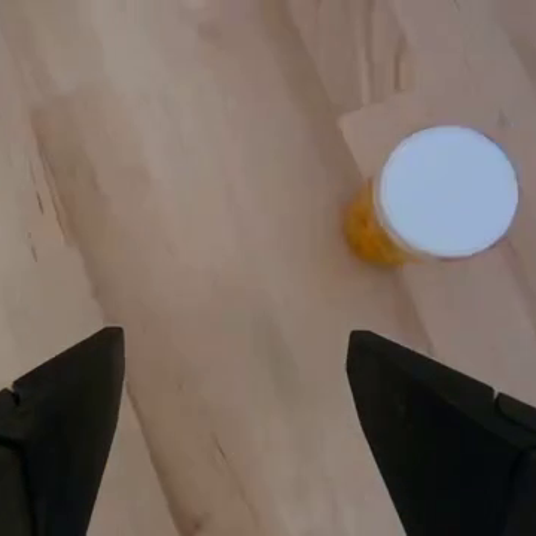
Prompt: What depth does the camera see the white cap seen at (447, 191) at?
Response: 165 mm

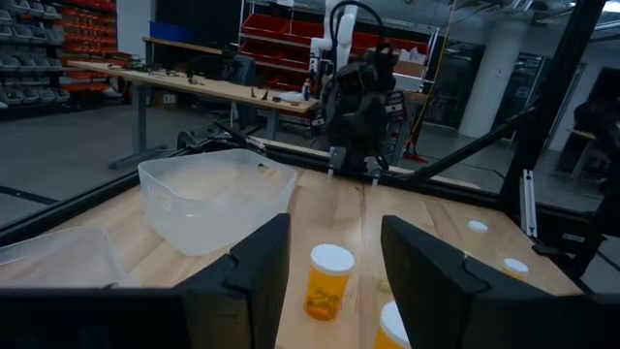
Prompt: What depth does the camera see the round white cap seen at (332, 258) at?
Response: 323 mm

